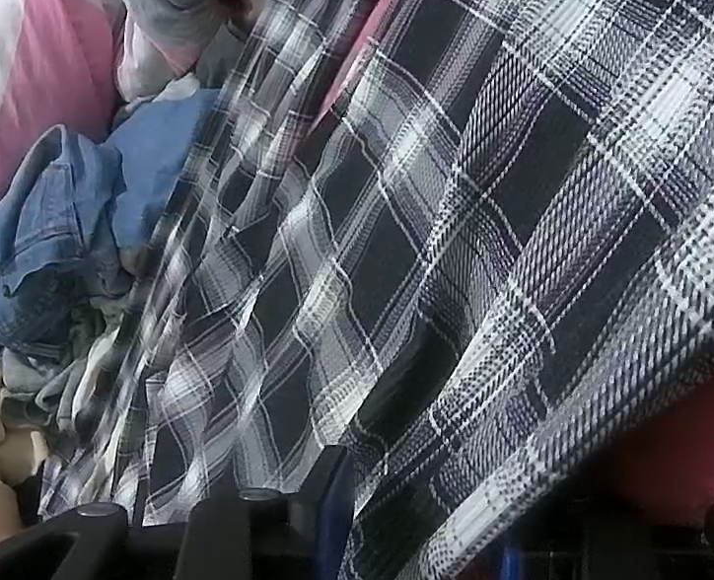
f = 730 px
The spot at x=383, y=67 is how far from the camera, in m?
0.258 meters
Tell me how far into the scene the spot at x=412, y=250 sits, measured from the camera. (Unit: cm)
20.1 centimeters
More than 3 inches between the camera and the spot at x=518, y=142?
yes
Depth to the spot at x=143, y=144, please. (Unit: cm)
63.2 centimeters
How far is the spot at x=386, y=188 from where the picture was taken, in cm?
22.8 centimeters
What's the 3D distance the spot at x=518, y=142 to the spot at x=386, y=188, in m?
0.067 meters
